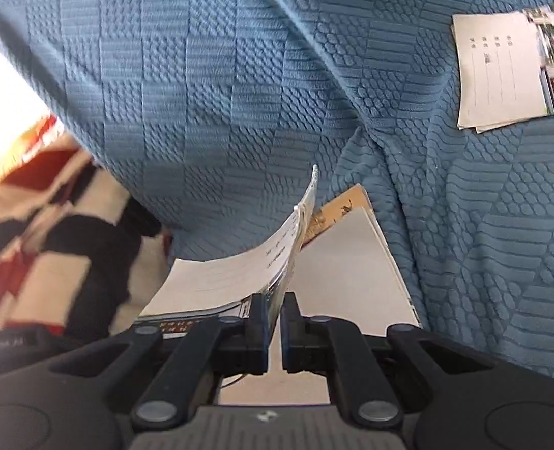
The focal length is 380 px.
How far does the camera sit from the surface at [518, 260]? Use cm. Leave out the unit. 24.4
how far away is the surface at [57, 28] from the camera in this shot
Use cm. Leave out the unit. 40.5
Has the surface at [433, 222] got more than 46 centimetres of space between it and the camera? Yes or no? No.
Depth reading at the surface at [141, 248]? Use cm. Leave out the unit. 56.6
At what distance from the camera does the surface at [518, 53] appear? Use cm. Leave out the unit. 33.8
Depth estimate for the surface at [186, 258], please. Use cm. Leave out the unit. 55.3
What's the as-the-crow-flies distance from the surface at [141, 248] to the surface at [433, 222]? Use cm. Leave out the unit. 43.2
What's the depth to the surface at [342, 76]? Use cm. Leave out the unit. 39.6
